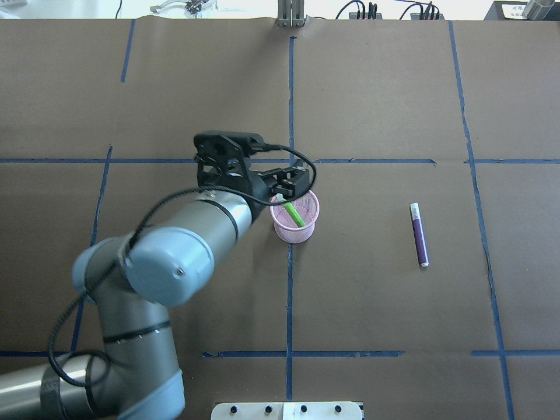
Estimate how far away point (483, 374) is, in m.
0.75
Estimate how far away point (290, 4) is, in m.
0.97
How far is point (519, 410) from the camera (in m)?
0.73
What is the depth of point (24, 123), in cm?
92.8
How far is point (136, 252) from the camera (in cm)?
39.5
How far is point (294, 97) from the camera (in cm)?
95.7
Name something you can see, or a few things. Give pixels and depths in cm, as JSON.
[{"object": "aluminium frame post", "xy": [290, 13], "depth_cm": 99.3}, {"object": "black power strip", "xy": [360, 13], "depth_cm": 113.1}, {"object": "small metal cup", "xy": [536, 10], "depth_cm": 107.8}]
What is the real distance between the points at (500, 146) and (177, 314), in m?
0.78
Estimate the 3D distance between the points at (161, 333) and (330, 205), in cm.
47.2
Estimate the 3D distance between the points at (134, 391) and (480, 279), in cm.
65.4
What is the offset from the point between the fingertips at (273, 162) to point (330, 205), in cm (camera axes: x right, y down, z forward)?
10.7, 6.9, 18.5
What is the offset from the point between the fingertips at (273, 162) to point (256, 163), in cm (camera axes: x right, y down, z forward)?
-5.2, -2.3, 22.2
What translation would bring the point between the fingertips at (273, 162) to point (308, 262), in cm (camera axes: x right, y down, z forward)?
6.0, 18.5, 14.8
